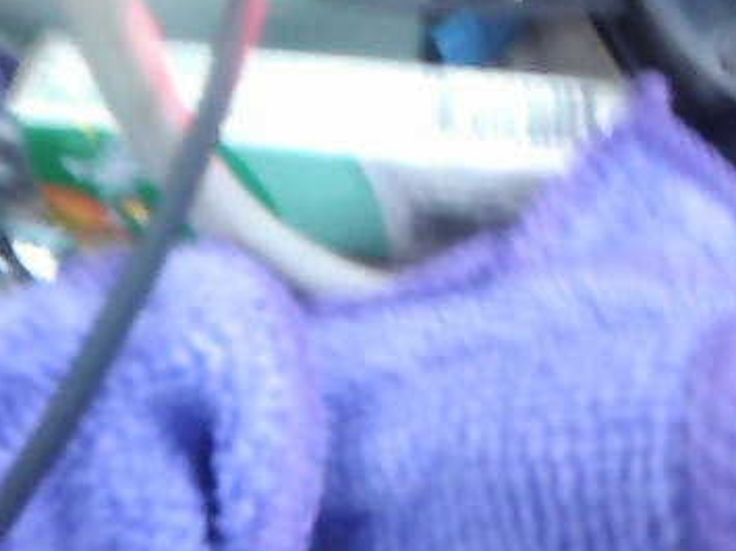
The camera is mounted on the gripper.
ok so the point at (204, 13) and the point at (567, 473), which one is further away from the camera in this shot
the point at (204, 13)

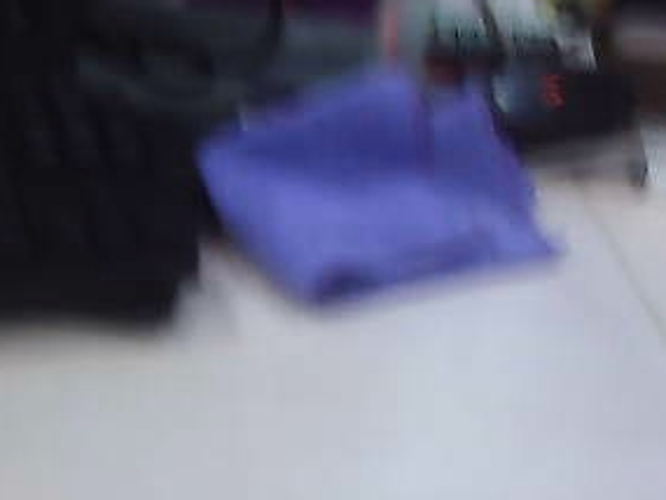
ok so the point at (40, 307) and the point at (611, 295), which one is further away from the camera in this shot
the point at (611, 295)

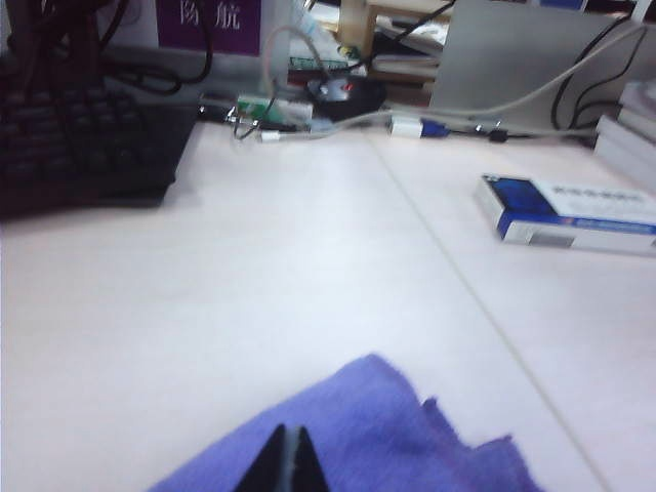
ok so the point at (11, 167) and the point at (196, 149), which one is further away from the camera in this shot
the point at (196, 149)

